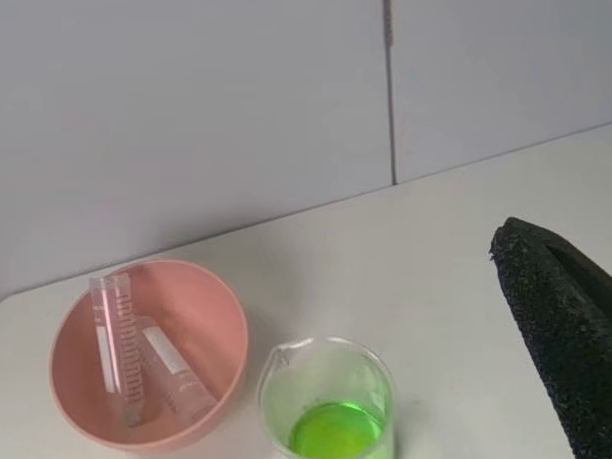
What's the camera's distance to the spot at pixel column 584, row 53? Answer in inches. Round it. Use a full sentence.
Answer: The camera is separated from the spot at pixel column 584, row 53 by 21 inches.
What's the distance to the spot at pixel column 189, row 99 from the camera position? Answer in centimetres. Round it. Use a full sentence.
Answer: Seen from the camera, the spot at pixel column 189, row 99 lies at a depth of 47 centimetres.
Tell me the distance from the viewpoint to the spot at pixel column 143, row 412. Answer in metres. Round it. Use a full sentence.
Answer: From the viewpoint of this photo, the spot at pixel column 143, row 412 is 0.50 metres away.
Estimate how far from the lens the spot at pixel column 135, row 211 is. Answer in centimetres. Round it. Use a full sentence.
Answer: Looking through the camera, the spot at pixel column 135, row 211 is about 54 centimetres away.
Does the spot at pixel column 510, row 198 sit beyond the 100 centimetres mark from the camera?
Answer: no
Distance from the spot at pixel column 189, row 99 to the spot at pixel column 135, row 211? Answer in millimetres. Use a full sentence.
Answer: In the real scene, the spot at pixel column 135, row 211 and the spot at pixel column 189, row 99 are separated by 126 millimetres, point to point.
